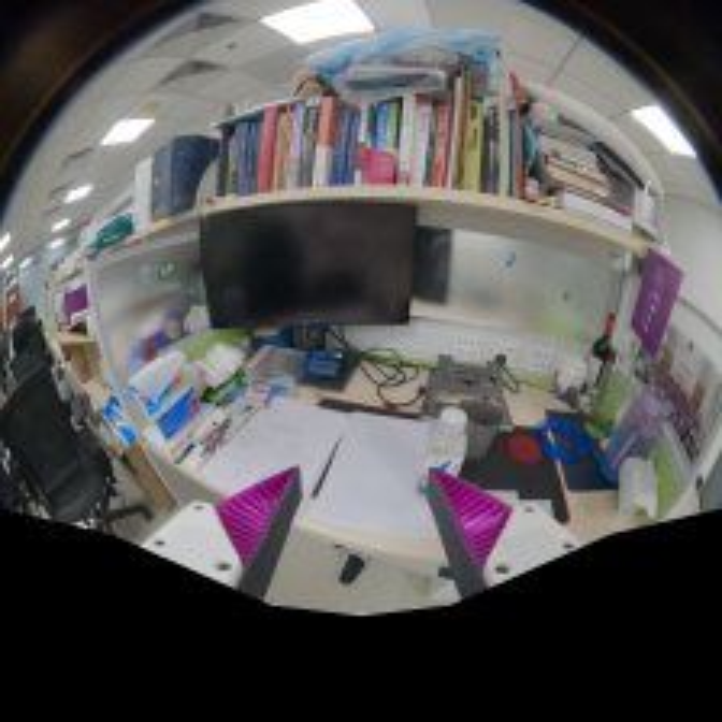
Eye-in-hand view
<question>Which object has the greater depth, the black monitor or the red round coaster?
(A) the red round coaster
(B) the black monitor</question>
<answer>B</answer>
